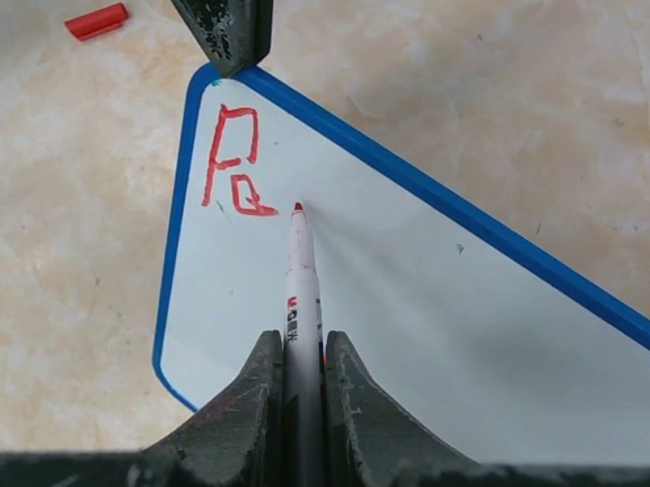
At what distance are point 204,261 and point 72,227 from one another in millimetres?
178

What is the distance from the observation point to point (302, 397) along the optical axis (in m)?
0.104

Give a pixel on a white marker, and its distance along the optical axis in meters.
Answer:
(301, 290), 0.151 meters

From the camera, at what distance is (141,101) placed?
0.384m

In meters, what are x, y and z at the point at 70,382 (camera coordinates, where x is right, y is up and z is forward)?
(-0.159, -0.087, 0.350)

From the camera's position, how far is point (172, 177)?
37.1 cm

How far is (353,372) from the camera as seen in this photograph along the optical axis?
0.353 ft

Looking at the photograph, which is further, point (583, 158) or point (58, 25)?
point (58, 25)

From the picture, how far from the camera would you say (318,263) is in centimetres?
20.3

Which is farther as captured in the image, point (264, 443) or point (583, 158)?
point (583, 158)

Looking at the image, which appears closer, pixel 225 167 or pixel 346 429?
pixel 346 429

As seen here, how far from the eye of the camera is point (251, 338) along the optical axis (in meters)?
0.249

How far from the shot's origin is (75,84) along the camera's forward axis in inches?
15.42

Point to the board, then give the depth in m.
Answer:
(504, 355), 0.186 m

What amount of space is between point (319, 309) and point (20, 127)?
0.332 m

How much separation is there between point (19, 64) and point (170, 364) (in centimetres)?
25.0

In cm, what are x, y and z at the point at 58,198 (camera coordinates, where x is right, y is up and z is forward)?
(-17.6, 2.9, 37.6)

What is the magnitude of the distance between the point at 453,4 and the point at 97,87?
0.802ft

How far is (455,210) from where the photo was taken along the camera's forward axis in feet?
0.522
